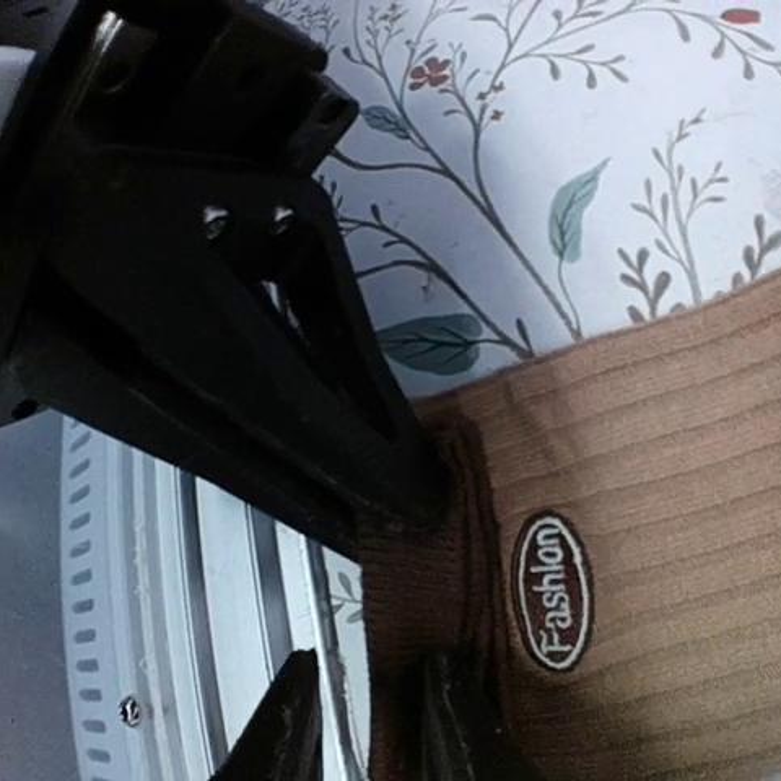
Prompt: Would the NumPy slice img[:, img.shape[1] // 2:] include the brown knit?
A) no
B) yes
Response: B)

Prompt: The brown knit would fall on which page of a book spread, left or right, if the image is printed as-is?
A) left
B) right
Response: B)

